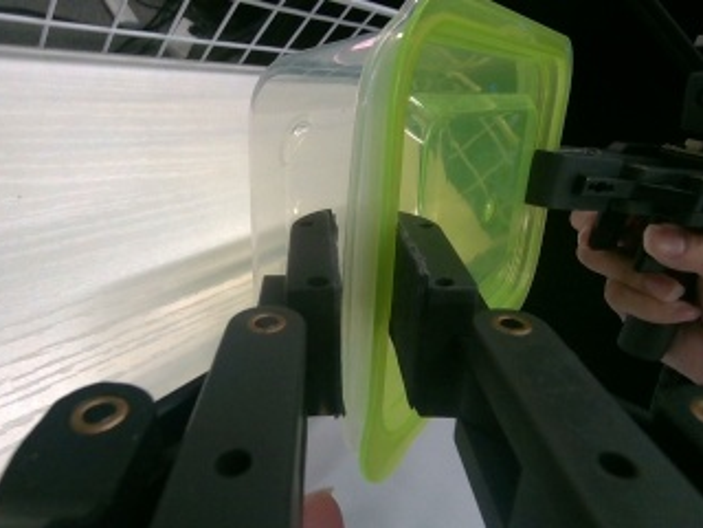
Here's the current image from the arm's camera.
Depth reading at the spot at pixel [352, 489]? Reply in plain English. The camera sees the spot at pixel [352, 489] at a depth of 39.8 centimetres.
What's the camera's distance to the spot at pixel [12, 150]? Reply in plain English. The distance between the camera and the spot at pixel [12, 150] comes out to 18.8 centimetres.
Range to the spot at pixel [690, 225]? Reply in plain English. The distance between the camera and the spot at pixel [690, 225] comes out to 20.8 centimetres.
